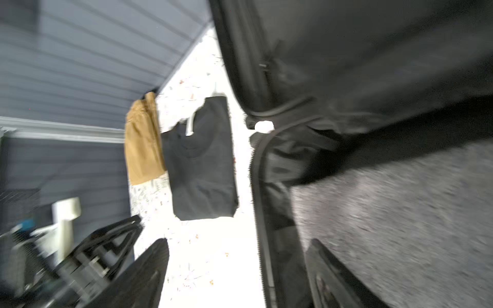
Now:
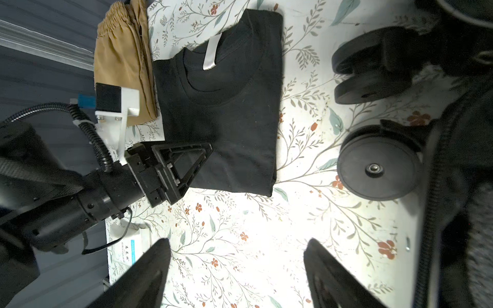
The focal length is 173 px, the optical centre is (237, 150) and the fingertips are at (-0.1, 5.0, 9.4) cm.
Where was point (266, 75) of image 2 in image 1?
[221, 134]
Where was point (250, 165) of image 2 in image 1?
[220, 196]
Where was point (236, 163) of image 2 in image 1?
[212, 196]
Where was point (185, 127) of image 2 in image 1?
[181, 175]
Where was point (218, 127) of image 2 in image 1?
[199, 172]
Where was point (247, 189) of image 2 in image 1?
[219, 213]
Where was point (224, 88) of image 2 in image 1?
[200, 145]
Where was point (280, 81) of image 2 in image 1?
[230, 136]
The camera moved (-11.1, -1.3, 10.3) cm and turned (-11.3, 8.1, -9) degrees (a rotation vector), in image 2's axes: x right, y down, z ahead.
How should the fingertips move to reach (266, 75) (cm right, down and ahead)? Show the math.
In image 1: (221, 134)
Lens distortion: small
Without the rotation = (221, 134) rotated by (11.3, -8.1, 9) degrees = (200, 93)
Parallax in x = 200 - 266 = -66 px
Pixels from centre = 200 - 237 = -37 px
Depth = (focal length × move right - pixels from centre × move ahead) / parallax = (173 × (-11.1) - (-37) × 10.3) / (-66) = (-1920.3 - (-381.1)) / (-66) = -1539.2 / (-66) = 23.3 cm
Right of the camera ≈ 3.8 cm
Down from the camera ≈ -9.4 cm
Offset = (right, down, depth) - fingertips = (3.8, -9.4, 23.3) - (-0.1, 5.0, 9.4) = (3.9, -14.4, 13.9) cm
Would the fingertips close on that exact spot? no
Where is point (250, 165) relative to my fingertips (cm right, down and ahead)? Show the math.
In image 1: (220, 196)
Lens distortion: small
Without the rotation = (220, 196) rotated by (11.3, -8.1, 9) degrees = (191, 157)
Parallax in x = 191 - 250 = -59 px
Pixels from centre = 191 - 237 = -46 px
Depth = (focal length × move right - pixels from centre × move ahead) / parallax = (173 × (-11.1) - (-46) × 10.3) / (-59) = (-1920.3 - (-473.8)) / (-59) = -1446.5 / (-59) = 24.5 cm
Right of the camera = (x - centre x) × depth / focal length = (250 - 237) × 24.5 / 173 = 1.8 cm
Down from the camera = (y - centre y) × depth / focal length = (165 - 150) × 24.5 / 173 = 2.1 cm
Offset = (right, down, depth) - fingertips = (1.8, 2.1, 24.5) - (-0.1, 5.0, 9.4) = (1.9, -2.9, 15.1) cm
Would the fingertips close on that exact spot? no
